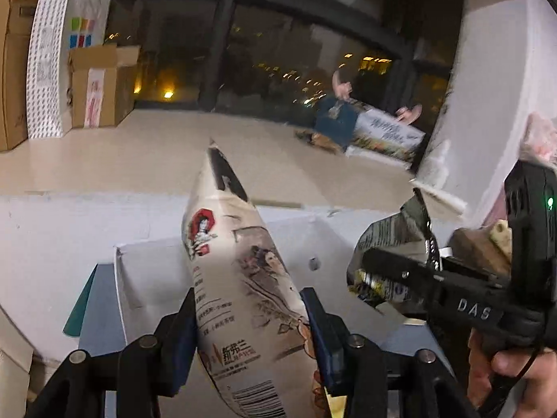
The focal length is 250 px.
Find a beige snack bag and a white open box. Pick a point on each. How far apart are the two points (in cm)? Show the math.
Beige snack bag: at (244, 301), depth ≈ 9.5 cm
White open box: at (144, 272), depth ≈ 27.2 cm
Offset in the image plane ≈ 12.7 cm
Depth offset = 27.2 − 9.5 = 17.7 cm
Total distance = √(offset in the image plane² + depth offset²) = √(12.7² + 17.7²) = 21.8 cm
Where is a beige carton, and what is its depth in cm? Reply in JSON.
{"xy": [95, 91], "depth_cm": 43.3}
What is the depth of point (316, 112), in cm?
82.4
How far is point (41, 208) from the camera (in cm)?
26.7
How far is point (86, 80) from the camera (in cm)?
40.8
